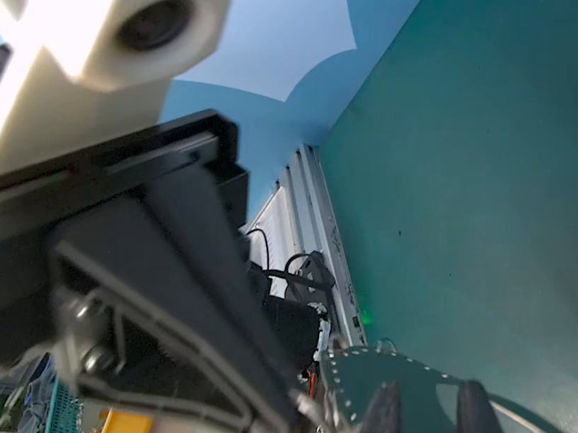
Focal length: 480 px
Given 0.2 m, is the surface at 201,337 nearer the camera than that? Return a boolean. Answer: true
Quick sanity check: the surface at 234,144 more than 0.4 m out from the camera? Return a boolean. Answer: false
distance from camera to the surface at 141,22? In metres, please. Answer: 0.111 m
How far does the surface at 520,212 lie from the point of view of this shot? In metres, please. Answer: 0.336 m
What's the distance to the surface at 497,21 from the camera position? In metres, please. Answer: 0.426 m
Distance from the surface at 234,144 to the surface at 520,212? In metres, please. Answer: 0.251 m
